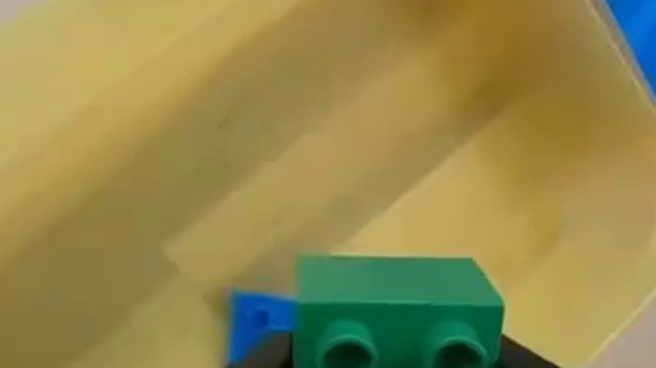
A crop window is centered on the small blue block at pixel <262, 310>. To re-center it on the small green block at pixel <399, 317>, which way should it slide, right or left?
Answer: Right.
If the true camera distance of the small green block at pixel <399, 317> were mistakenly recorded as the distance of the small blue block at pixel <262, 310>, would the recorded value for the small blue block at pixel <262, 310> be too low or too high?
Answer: Too low.
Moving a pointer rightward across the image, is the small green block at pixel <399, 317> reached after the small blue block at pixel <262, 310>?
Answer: Yes.
